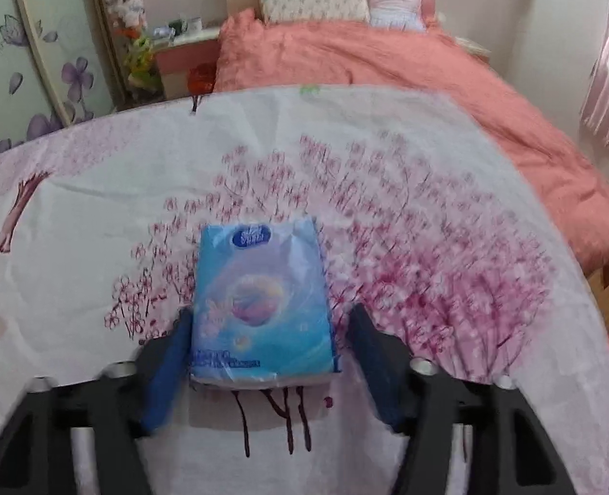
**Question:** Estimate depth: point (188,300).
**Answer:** Point (188,300) sits about 12.7 centimeters away.

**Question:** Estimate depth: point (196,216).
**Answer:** Point (196,216) sits about 15.7 centimeters away.

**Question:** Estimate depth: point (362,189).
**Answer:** Point (362,189) sits about 17.5 centimeters away.

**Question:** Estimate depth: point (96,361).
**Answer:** Point (96,361) sits about 10.4 centimeters away.

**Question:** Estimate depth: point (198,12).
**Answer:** Point (198,12) sits about 137.7 centimeters away.

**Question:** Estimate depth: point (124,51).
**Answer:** Point (124,51) sits about 137.2 centimeters away.

